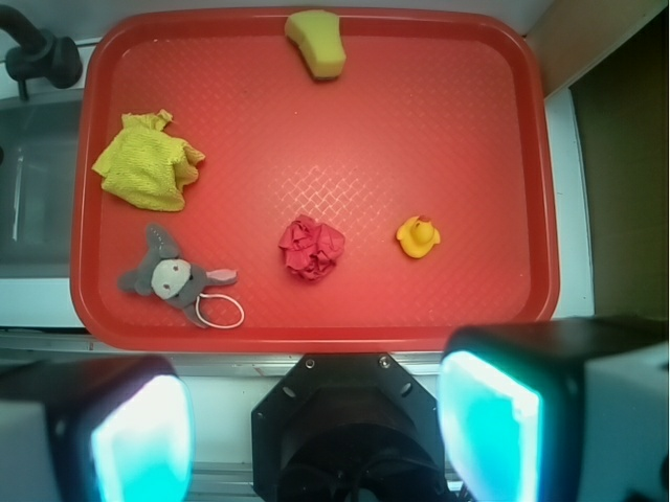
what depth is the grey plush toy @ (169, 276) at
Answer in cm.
The estimated depth of the grey plush toy @ (169, 276) from the camera is 25.5 cm.
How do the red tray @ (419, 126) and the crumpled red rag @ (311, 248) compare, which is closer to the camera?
Looking at the red tray @ (419, 126) and the crumpled red rag @ (311, 248), what sits nearer the lens is the crumpled red rag.
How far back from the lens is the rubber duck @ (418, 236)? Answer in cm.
From the lens, the rubber duck @ (418, 236) is about 28.6 cm away.
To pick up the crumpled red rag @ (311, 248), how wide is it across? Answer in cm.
From the image, the width of the crumpled red rag @ (311, 248) is estimated at 4.7 cm.
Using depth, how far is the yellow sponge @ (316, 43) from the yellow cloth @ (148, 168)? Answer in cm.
A straight line from the yellow sponge @ (316, 43) to the yellow cloth @ (148, 168) would be 17.2 cm long.
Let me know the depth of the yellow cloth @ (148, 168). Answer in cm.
The distance from the camera to the yellow cloth @ (148, 168) is 25.6 cm.
